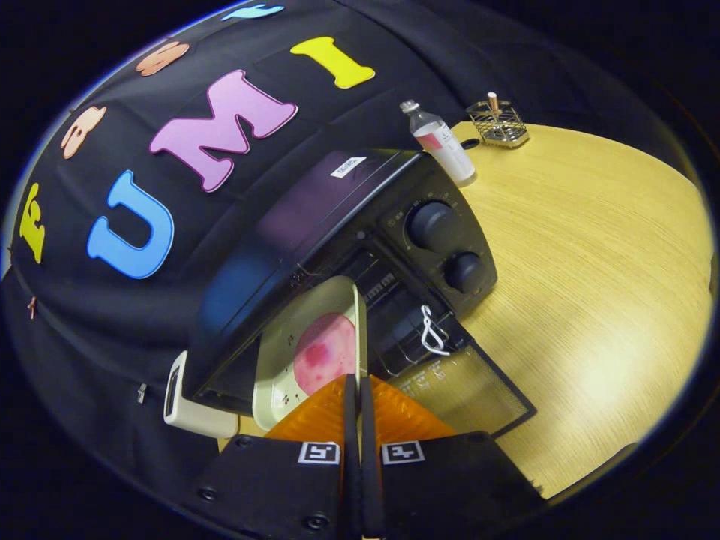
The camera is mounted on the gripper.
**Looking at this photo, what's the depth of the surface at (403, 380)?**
That's 26.1 centimeters.

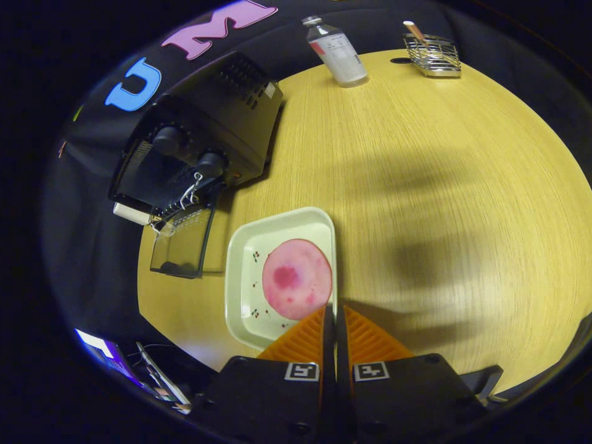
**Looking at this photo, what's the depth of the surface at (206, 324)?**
That's 27.9 centimeters.

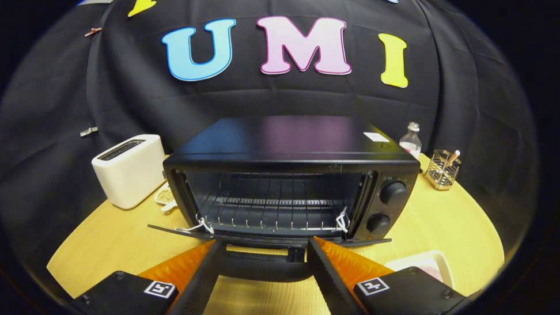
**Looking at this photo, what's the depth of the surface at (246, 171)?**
That's 20.6 centimeters.

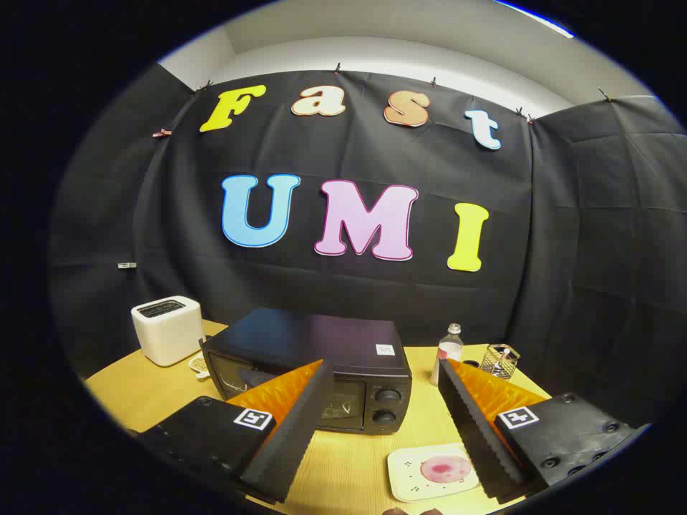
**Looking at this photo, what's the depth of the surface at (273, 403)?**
That's 8.7 centimeters.

